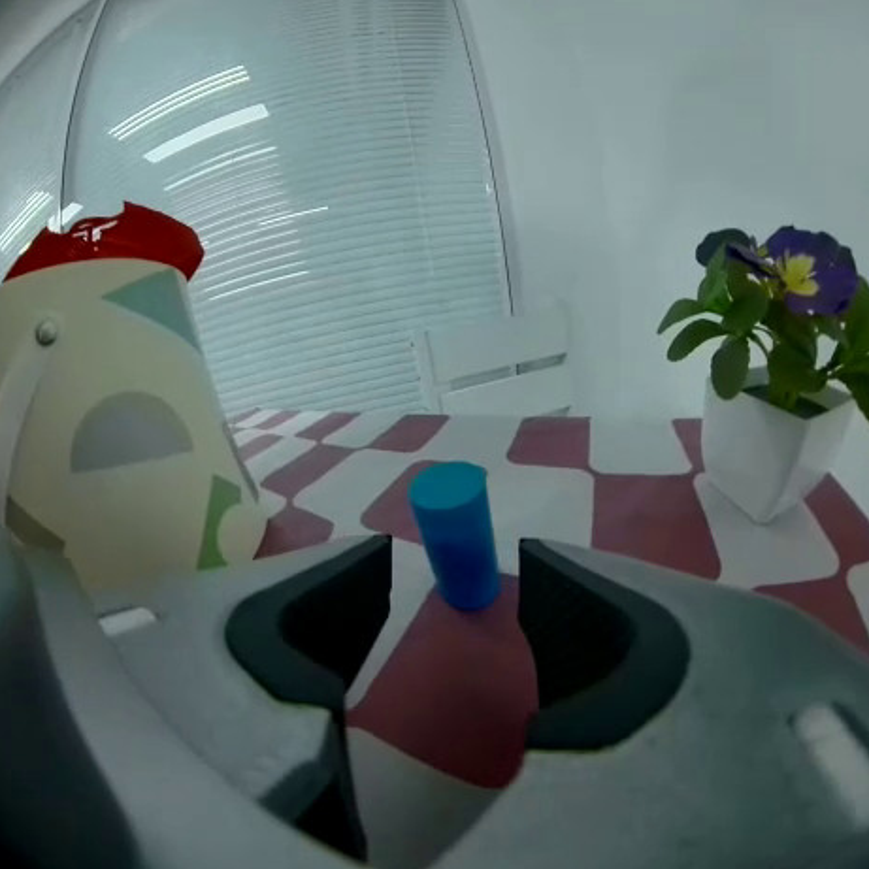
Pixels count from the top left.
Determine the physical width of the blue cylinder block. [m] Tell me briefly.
Around 0.026 m, I'd say.
